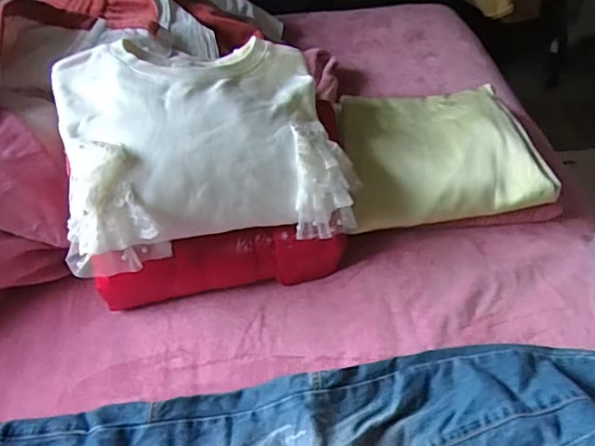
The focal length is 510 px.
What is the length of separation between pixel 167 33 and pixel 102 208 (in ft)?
1.290

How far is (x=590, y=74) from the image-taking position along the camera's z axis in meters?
1.692

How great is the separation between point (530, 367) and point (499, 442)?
0.100 metres

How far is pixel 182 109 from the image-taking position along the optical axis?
598 millimetres

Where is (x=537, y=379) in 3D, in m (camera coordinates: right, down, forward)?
(0.259, 0.169, 0.555)

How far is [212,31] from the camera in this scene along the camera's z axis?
2.854ft

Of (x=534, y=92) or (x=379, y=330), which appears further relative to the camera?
(x=534, y=92)

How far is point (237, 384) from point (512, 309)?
0.356m

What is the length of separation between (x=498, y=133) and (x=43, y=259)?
0.629m

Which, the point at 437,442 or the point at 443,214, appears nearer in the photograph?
the point at 437,442

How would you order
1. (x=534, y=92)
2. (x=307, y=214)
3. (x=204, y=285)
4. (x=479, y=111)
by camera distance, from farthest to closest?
(x=534, y=92) > (x=479, y=111) > (x=204, y=285) > (x=307, y=214)

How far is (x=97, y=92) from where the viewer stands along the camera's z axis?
24.04 inches

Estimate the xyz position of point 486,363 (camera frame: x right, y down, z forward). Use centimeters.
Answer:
(21.4, 16.0, 58.3)

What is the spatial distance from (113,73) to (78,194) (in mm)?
173

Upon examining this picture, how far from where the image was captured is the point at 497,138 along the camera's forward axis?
2.302ft

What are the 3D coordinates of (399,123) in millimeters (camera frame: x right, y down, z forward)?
(150, -146, 758)

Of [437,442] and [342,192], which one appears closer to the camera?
[437,442]

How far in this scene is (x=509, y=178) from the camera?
67.8cm

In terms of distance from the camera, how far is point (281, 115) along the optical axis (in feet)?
2.081

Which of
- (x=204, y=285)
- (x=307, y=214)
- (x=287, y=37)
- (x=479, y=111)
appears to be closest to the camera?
(x=307, y=214)

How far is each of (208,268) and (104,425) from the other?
20.8 cm

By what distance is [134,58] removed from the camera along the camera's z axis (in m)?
0.641

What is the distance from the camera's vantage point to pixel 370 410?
0.556m
